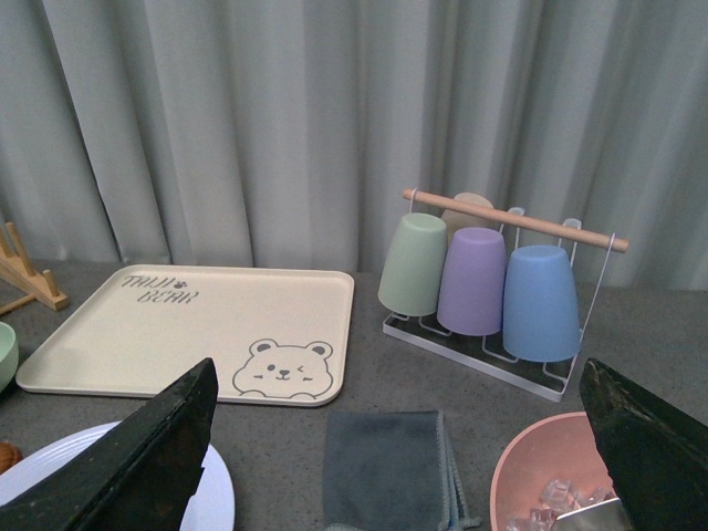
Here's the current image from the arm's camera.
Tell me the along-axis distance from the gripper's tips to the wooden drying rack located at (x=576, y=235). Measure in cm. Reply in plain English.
Along the tool axis, the wooden drying rack located at (x=576, y=235) sits beyond the tool tip by 34 cm.
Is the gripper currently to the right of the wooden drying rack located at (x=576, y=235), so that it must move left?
no
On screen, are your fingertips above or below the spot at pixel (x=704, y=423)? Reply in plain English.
In the photo, the fingertips are above the spot at pixel (x=704, y=423).
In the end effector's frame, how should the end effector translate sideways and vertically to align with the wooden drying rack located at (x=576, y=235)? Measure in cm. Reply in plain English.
The sideways and vertical offset from the gripper's axis to the wooden drying rack located at (x=576, y=235) is 22 cm right and 13 cm down.
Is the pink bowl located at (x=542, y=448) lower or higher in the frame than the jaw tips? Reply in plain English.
In the frame, the pink bowl located at (x=542, y=448) appears lower than the jaw tips.
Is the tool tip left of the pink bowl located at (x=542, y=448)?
yes
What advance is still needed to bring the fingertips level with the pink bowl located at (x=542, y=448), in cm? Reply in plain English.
Measured along the approach axis, the fingertips are short of the pink bowl located at (x=542, y=448) by 15 cm.
